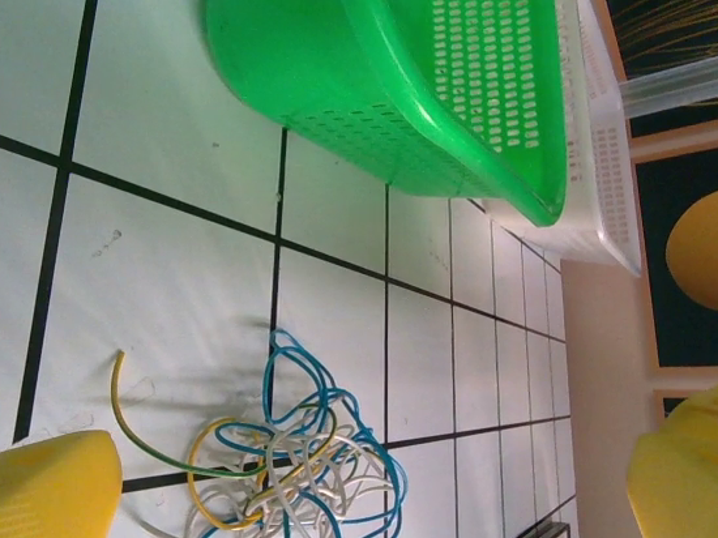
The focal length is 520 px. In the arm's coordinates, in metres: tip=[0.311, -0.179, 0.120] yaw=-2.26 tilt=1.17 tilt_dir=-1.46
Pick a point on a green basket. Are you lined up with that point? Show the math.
Green basket: at (341, 58)
Spot straight below the gripper: (50, 436)
Offset right in the image ≈ 0.041 m
Offset up in the image ≈ 0.126 m
Image right, in the arm's axes = (cos(yaw), sin(yaw)) = (cos(-2.26), sin(-2.26)) = (-0.636, -0.772)
Image up, in the arm's axes = (-sin(yaw), cos(yaw)) = (0.772, -0.636)
Move = offset right × image right + offset up × image up = 0.041 × (-0.636, -0.772) + 0.126 × (0.772, -0.636) = (0.071, -0.112) m
Goal = tip + move = (0.311, -0.179) + (0.071, -0.112) = (0.382, -0.291) m
Length of the move = √(0.071² + (-0.112)²) = 0.133 m
Lined up (within 0.02 m)? 0.133 ≥ 0.02, so no
